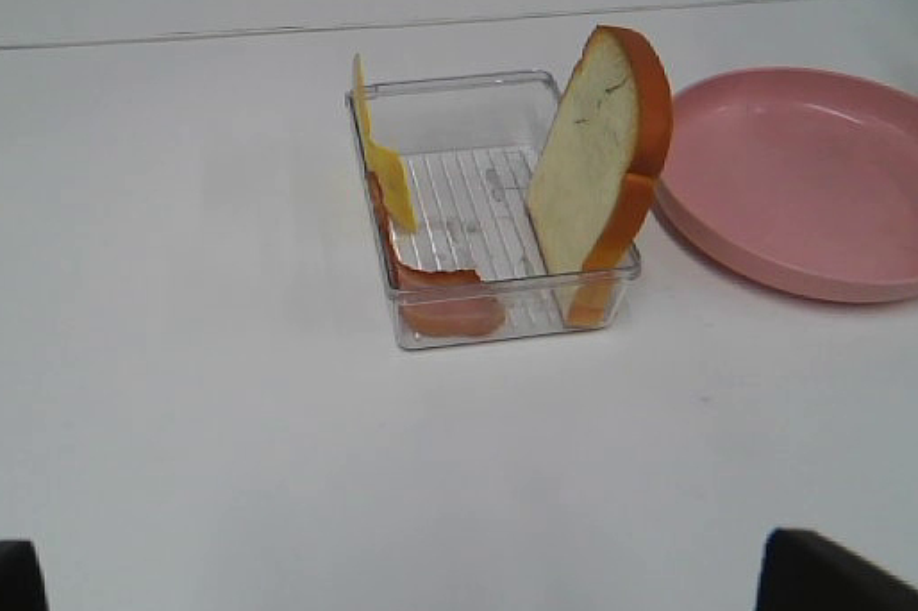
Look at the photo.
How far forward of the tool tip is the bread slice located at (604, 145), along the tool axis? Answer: 34.9 cm
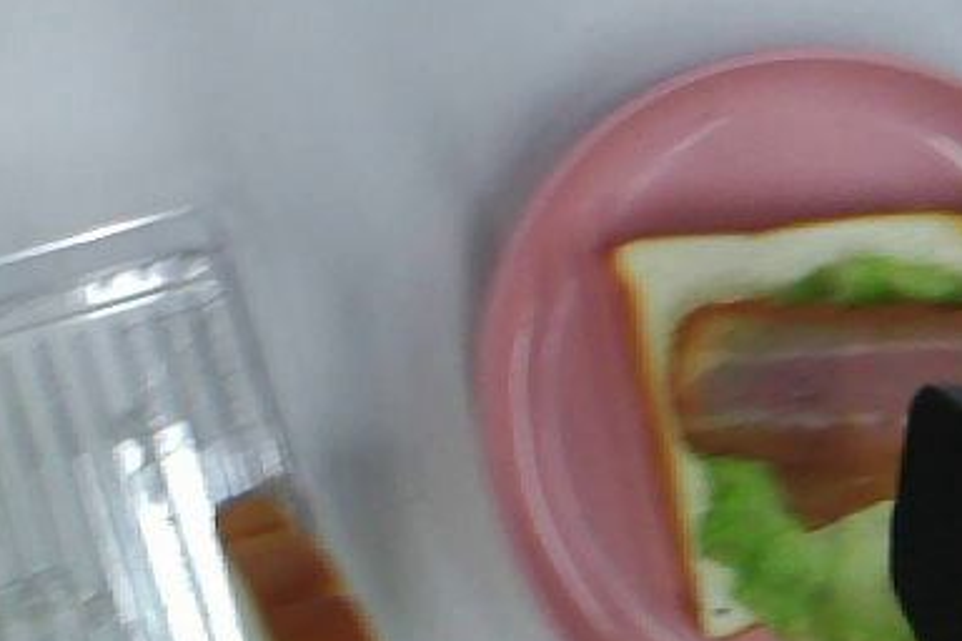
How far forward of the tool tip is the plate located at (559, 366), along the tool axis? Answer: 20.9 cm
